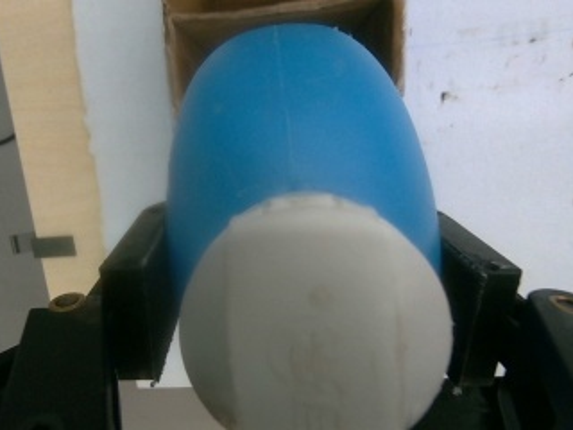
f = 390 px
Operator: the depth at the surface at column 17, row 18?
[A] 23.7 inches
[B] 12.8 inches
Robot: B
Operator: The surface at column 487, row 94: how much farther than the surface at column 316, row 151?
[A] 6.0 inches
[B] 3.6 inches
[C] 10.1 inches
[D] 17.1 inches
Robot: C
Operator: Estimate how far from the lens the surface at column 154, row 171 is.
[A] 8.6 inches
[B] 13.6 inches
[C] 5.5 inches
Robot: B
